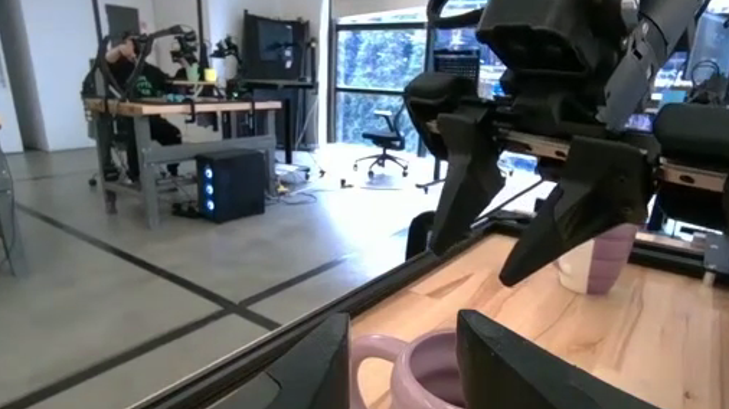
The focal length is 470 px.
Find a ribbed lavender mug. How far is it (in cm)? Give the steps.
Location: (591, 265)
Endpoints: (562, 285), (631, 250)
Span in the image = sqrt((631 - 562)^2 + (285 - 250)^2) = 77 px
Real span: about 9.0 cm
Distance from the camera = focal length * real span / span in the image = 470 * 9.0 / 77 = 54.9 cm
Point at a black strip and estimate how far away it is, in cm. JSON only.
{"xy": [101, 245], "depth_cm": 283.8}
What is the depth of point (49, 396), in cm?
156.4
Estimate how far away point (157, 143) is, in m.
3.129
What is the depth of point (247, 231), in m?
3.150
